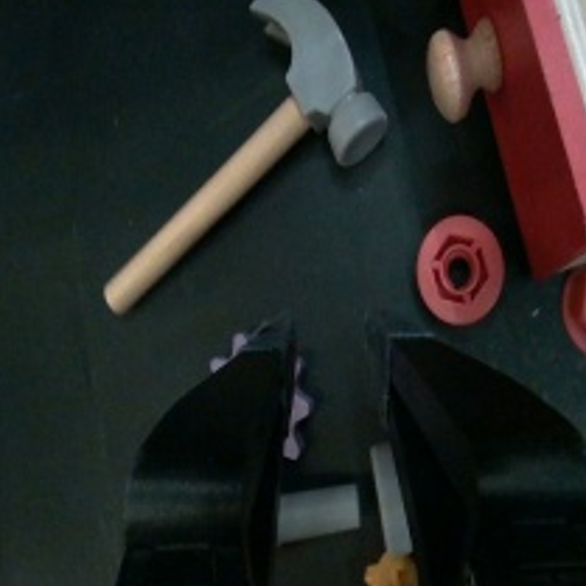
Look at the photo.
> Range to the spot at pixel x=141, y=534 (inches)? Digits only.
2.8
> Give the depth of the spot at pixel x=231, y=578 relative to the camera. Give it in inches. Digits only.
2.7
> Along the viewing direction, how far away is the spot at pixel x=152, y=531 (inches)? Digits only.
2.8
